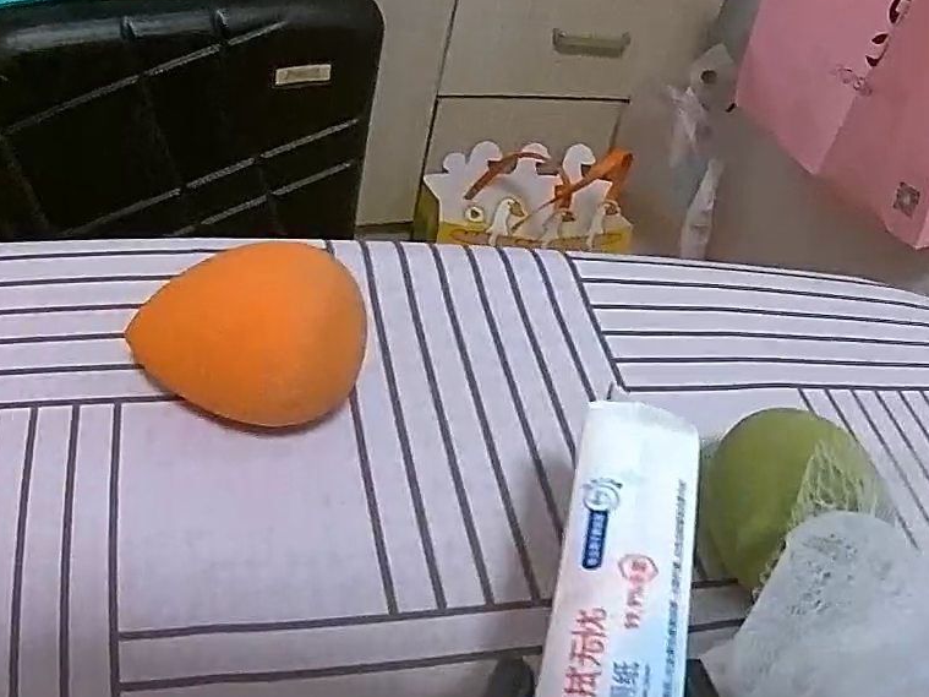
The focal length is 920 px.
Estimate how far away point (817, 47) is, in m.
0.783
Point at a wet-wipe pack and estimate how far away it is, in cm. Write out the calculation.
Location: (618, 630)
Edges: (543, 657), (686, 668)
Size in the image = √((686 − 543)² + (668 − 657)²) = 143 px
Physical size ≈ 2.1 cm
Depth = focal length × physical size ÷ size in the image = 920 × 2.1 ÷ 143 = 13.5 cm
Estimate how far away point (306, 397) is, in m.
0.184
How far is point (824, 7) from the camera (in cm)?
76.6
